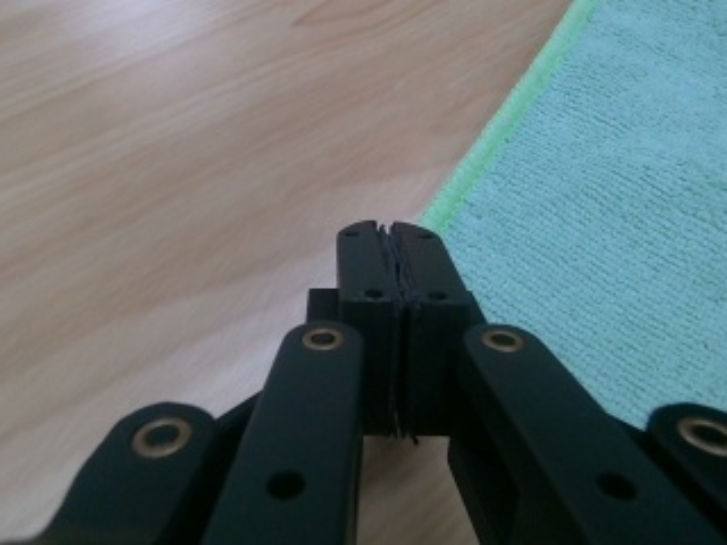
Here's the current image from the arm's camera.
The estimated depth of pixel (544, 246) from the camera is 12.6 cm.
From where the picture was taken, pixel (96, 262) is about 11.2 cm away.
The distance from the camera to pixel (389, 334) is 8.1 cm.
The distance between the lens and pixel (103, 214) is 11.7 cm.
